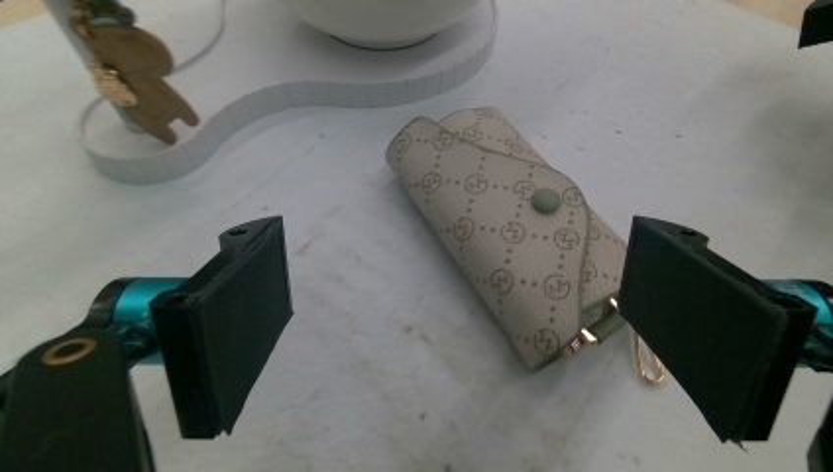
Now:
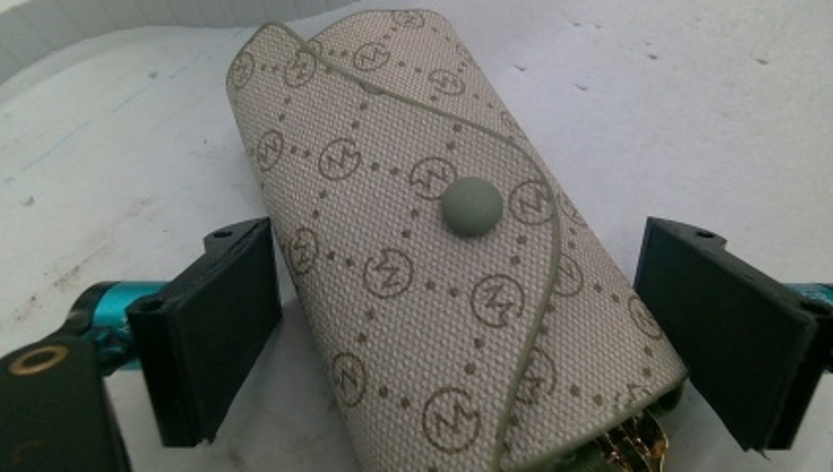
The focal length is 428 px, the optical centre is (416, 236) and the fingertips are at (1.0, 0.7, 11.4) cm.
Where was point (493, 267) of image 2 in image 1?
[561, 225]
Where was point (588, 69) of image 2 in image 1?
[582, 138]
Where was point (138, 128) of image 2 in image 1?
[321, 167]
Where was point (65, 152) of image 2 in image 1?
[279, 180]
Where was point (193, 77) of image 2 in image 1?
[347, 137]
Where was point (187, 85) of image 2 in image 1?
[344, 142]
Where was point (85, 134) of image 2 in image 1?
[289, 170]
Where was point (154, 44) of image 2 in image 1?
[317, 117]
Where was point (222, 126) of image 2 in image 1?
[375, 167]
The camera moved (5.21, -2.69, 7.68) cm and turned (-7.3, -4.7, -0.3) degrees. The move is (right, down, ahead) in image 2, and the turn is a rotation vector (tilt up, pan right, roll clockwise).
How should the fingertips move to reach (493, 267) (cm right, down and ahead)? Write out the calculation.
In image 1: (561, 225)
Lens distortion: small
Corrected for the turn = (561, 225) rotated by (7.3, 4.7, 0.3) degrees = (604, 170)
Parallax in x = 604 − 493 = 111 px
Pixels from centre = 604 − 416 = 188 px
Depth = (focal length × move right − pixels from centre × move ahead) ÷ parallax = (428 × 5.21 − 188 × 7.68) ÷ 111 = (2229.88 − 1443.84) ÷ 111 = 786.04 ÷ 111 = 7.1 cm
Right of the camera = (x − centre x) × depth ÷ focal length = (493 − 416) × 7.1 ÷ 428 = 1.3 cm
Down from the camera = (y − centre y) × depth ÷ focal length = (267 − 236) × 7.1 ÷ 428 = 0.5 cm
From the fingertips = (right, down, depth) − fingertips = (1.3, 0.5, 7.1) − (1.0, 0.7, 11.4) = (0.3, -0.2, -4.3) cm
Is that point where the fingertips would close? maybe
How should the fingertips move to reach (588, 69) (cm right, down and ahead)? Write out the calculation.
In image 1: (582, 138)
Lens distortion: small
Corrected for the turn = (582, 138) rotated by (7.3, 4.7, 0.3) degrees = (632, 75)
Parallax in x = 632 − 588 = 44 px
Pixels from centre = 632 − 416 = 216 px
Depth = (focal length × move right − pixels from centre × move ahead) ÷ parallax = (428 × 5.21 − 216 × 7.68) ÷ 44 = (2229.88 − 1658.88) ÷ 44 = 571 ÷ 44 = 13.0 cm
Right of the camera = (x − centre x) × depth ÷ focal length = (588 − 416) × 13.0 ÷ 428 = 5.2 cm
Down from the camera = (y − centre y) × depth ÷ focal length = (69 − 236) × 13.0 ÷ 428 = -5.1 cm
From the fingertips = (right, down, depth) − fingertips = (5.2, -5.1, 13.0) − (1.0, 0.7, 11.4) = (4.2, -5.8, 1.6) cm
Is that point where the fingertips would close? no
